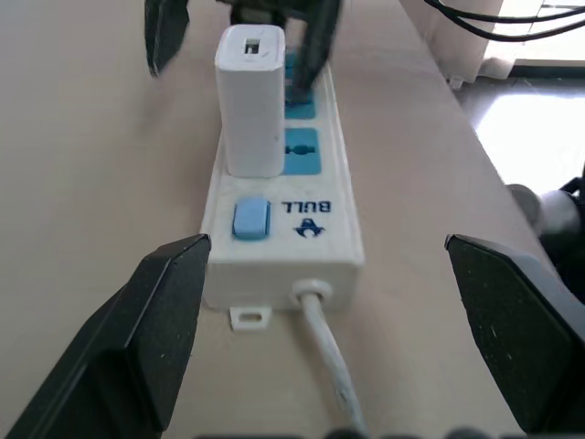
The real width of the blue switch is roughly 13 millimeters.
